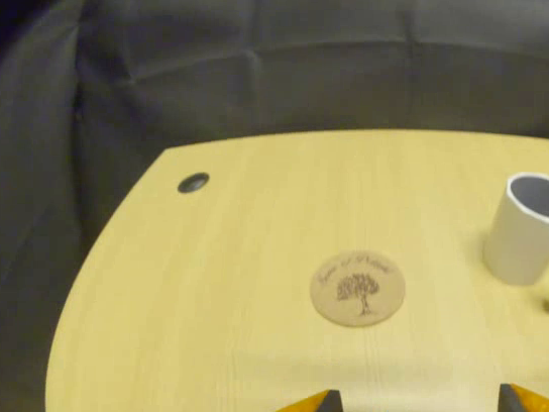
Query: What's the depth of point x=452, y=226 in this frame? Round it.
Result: 13 in
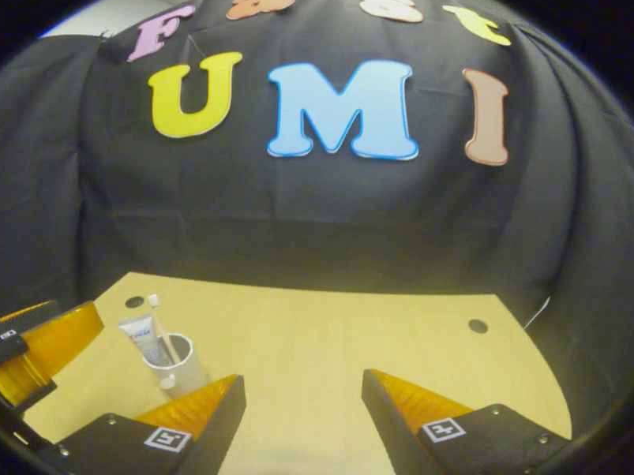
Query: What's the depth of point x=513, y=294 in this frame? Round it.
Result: 22 in
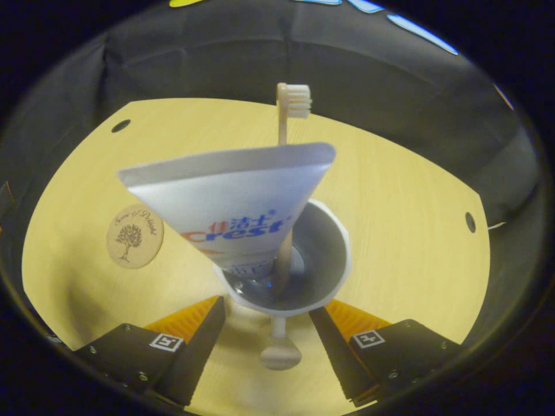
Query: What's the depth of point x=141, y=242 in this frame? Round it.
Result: 7 in
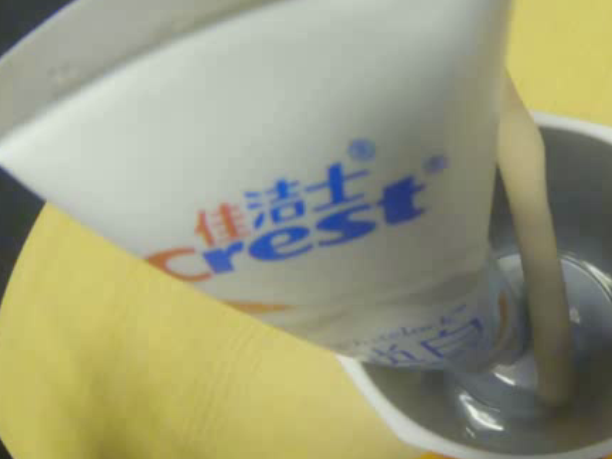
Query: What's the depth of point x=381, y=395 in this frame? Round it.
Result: 3 in
